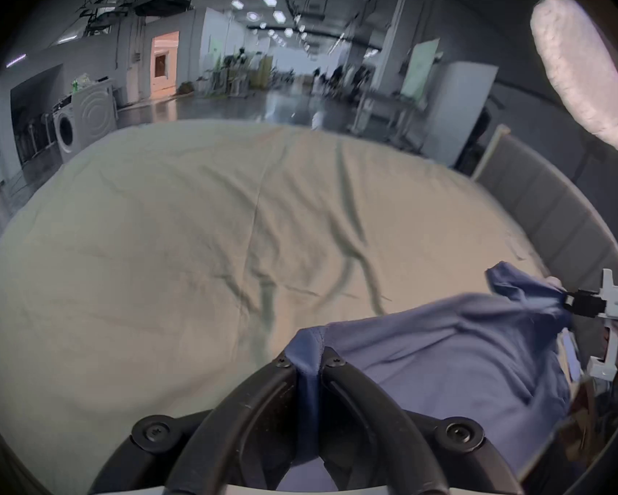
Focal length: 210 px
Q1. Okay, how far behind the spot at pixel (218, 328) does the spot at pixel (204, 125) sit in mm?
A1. 451

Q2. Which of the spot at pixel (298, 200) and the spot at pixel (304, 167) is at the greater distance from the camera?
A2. spot at pixel (304, 167)

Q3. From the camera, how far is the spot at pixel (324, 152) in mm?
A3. 606

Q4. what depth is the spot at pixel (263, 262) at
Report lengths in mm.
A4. 264

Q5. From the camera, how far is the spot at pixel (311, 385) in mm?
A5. 78

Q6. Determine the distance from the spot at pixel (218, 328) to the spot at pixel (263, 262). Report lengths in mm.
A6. 102

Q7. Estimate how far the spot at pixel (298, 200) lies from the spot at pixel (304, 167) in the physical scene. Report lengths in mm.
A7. 159

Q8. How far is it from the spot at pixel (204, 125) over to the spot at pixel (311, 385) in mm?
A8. 872

